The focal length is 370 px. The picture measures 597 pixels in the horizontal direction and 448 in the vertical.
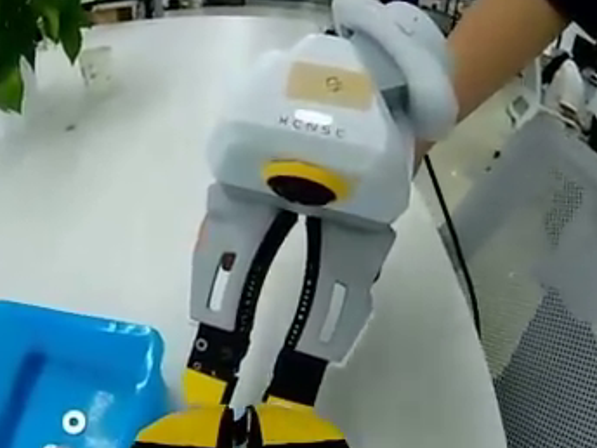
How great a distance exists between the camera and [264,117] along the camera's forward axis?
104mm

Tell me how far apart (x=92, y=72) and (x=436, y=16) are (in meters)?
5.159

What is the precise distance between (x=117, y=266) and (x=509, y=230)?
0.360 metres

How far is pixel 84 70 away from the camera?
0.545 metres

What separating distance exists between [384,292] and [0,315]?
28.4 cm

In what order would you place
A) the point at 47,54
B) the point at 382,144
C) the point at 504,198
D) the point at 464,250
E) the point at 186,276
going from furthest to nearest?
the point at 47,54, the point at 464,250, the point at 504,198, the point at 186,276, the point at 382,144

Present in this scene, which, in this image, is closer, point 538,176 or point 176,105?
point 538,176

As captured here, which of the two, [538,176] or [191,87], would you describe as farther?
[191,87]

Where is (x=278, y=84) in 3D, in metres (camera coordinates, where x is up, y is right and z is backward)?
(0.043, -0.005, -0.107)

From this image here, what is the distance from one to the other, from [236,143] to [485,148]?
2.979 m

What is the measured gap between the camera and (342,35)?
12.6cm

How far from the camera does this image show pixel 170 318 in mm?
246

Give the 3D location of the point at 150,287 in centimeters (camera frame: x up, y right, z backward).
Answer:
(-4.9, -11.4, -26.5)

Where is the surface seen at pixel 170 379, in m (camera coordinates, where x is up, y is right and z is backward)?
(-0.100, -0.079, -0.209)

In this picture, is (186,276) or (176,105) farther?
(176,105)

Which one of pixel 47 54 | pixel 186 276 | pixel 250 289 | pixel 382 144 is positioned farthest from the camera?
pixel 47 54

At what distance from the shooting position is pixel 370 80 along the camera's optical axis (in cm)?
11.1

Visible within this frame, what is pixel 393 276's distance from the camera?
1.013ft

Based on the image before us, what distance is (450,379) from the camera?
0.234 m

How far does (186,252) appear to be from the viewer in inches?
11.79

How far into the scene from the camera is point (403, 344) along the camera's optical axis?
255 millimetres

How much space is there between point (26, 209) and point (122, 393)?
25.2cm

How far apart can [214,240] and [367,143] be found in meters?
0.088
